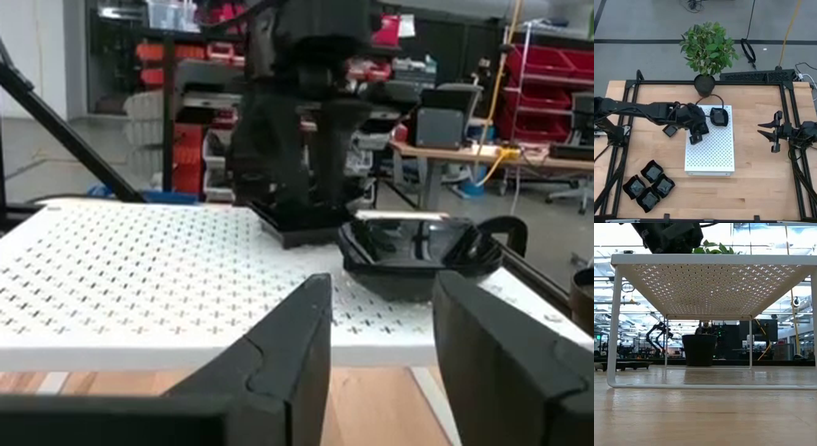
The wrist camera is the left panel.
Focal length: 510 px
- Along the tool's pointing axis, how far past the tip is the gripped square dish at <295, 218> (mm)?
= 232
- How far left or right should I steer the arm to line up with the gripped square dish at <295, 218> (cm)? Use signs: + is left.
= +3.3
